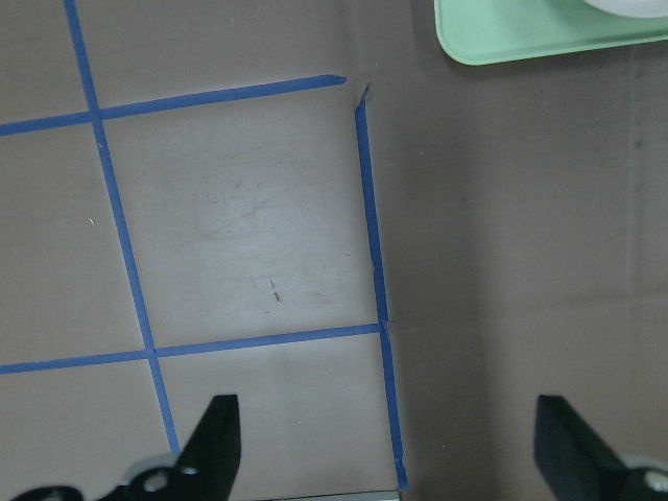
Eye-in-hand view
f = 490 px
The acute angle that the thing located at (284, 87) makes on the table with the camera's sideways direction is 8°.
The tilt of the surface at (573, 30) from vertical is 90°.
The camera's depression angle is 76°.
